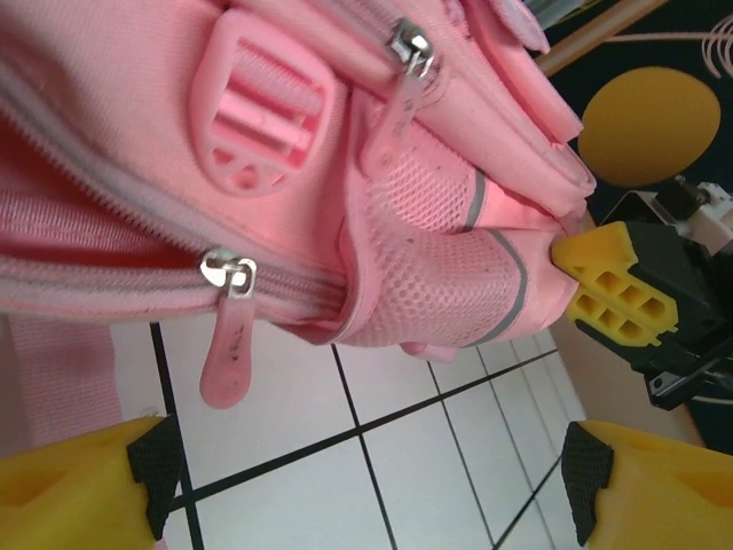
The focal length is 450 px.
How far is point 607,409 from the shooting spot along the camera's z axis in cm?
66.7

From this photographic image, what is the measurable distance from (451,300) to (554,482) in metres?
0.361

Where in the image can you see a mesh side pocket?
(441,275)

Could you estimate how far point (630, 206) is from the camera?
0.978ft

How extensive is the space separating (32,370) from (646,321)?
0.254 meters

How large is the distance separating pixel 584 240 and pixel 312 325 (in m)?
0.170

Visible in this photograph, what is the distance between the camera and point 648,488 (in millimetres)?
68

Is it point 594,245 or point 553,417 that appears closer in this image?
point 594,245

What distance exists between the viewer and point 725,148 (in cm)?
62.0

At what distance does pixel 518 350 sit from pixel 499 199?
33.7 centimetres

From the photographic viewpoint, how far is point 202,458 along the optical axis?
0.525 feet

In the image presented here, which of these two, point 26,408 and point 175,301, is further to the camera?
point 26,408

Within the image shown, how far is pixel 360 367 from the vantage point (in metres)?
0.256

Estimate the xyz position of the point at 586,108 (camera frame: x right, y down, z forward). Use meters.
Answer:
(0.356, -0.271, 0.719)

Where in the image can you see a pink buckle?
(261, 116)

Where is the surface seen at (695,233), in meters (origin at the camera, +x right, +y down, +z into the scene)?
(0.204, -0.027, 0.276)

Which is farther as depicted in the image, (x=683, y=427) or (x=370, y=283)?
(x=683, y=427)

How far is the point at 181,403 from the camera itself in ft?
0.532

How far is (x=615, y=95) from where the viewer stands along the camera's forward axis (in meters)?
0.697
